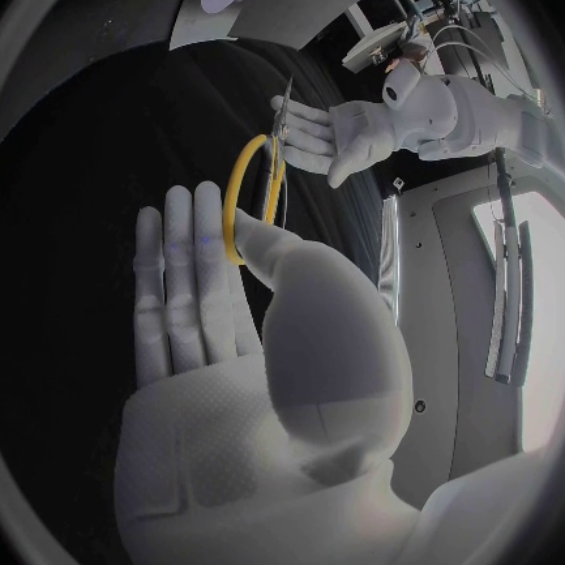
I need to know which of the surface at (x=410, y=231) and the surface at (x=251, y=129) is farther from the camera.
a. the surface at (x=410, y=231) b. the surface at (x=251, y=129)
a

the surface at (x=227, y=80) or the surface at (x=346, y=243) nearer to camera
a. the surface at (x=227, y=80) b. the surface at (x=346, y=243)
a

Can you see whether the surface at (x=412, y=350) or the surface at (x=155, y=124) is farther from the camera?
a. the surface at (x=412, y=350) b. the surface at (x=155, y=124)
a

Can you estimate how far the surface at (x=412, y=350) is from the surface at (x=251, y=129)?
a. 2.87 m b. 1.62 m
b

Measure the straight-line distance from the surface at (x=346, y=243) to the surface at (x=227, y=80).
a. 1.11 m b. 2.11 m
a

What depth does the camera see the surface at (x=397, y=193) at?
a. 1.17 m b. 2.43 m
b

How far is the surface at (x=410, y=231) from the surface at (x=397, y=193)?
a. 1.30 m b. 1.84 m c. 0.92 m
c

